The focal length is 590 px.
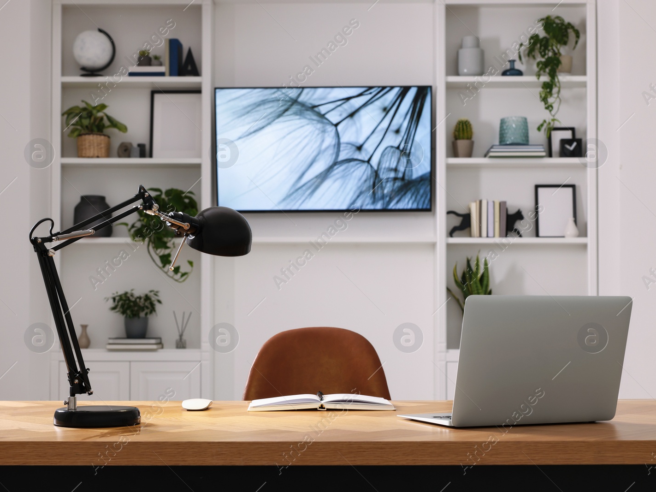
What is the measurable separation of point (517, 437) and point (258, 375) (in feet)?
3.13

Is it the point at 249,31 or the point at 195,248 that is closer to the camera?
the point at 195,248

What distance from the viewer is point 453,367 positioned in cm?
319

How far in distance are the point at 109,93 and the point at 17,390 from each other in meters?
1.71

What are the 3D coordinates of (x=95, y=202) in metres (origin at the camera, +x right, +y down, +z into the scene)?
(-1.30, -0.24, 3.25)

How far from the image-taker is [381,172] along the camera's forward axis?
10.8 feet

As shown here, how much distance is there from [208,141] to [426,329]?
1.62 meters

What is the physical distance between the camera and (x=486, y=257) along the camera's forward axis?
3.38 metres

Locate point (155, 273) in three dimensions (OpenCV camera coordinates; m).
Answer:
(-0.99, 0.16, 3.36)

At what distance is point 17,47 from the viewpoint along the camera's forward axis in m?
3.00

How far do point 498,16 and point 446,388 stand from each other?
2.16 metres

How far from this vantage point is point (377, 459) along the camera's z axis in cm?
106

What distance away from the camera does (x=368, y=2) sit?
3423mm

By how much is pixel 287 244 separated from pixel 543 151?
59.1 inches

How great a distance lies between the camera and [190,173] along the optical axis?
11.2 ft

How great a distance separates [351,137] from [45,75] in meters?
1.72

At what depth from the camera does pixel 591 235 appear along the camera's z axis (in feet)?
10.7

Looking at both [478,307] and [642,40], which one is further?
[642,40]

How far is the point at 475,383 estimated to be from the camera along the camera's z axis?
1.14 meters

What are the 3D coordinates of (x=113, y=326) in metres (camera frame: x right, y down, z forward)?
(-1.24, 0.47, 3.36)
